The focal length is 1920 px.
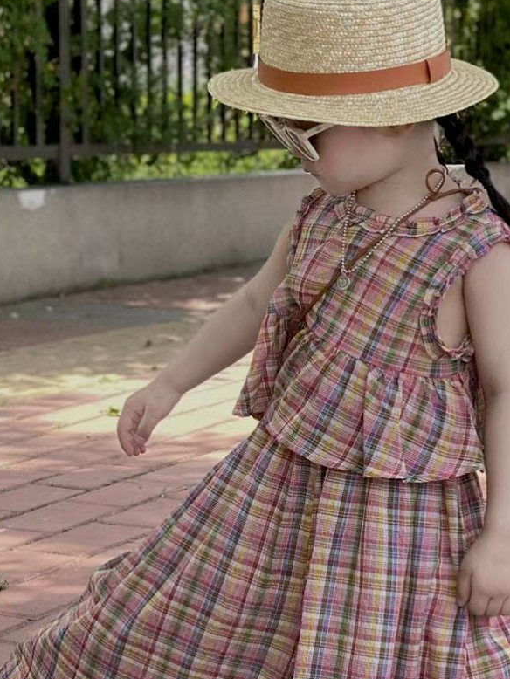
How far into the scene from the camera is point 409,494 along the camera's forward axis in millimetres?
2755

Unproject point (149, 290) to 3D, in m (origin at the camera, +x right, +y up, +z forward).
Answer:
(-0.55, 0.26, 10.09)

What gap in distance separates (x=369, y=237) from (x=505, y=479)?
42cm

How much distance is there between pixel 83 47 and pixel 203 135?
4.65ft

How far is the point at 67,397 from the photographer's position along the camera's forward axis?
21.7 feet

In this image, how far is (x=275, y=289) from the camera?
3012mm

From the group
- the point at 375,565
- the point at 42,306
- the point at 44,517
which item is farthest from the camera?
the point at 42,306

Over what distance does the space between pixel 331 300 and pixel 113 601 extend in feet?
1.88

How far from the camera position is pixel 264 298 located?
9.97 ft

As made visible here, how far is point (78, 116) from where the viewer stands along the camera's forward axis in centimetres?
1015

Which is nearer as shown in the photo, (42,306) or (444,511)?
(444,511)

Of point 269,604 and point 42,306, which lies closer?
point 269,604

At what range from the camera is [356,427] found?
9.08 ft

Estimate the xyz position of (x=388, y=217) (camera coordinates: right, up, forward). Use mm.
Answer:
(199, 182, 2864)

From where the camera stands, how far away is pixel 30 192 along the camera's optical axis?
949cm

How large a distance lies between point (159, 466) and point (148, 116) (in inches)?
209

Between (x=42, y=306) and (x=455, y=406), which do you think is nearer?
(x=455, y=406)

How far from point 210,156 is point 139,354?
4.41m

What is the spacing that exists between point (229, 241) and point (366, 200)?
846 cm

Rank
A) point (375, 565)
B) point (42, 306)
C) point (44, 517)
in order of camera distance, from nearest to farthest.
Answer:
point (375, 565) → point (44, 517) → point (42, 306)

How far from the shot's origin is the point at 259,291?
9.97ft

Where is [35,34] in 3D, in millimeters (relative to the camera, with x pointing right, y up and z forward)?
(-1064, 1480, 9317)

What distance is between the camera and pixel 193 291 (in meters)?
10.1
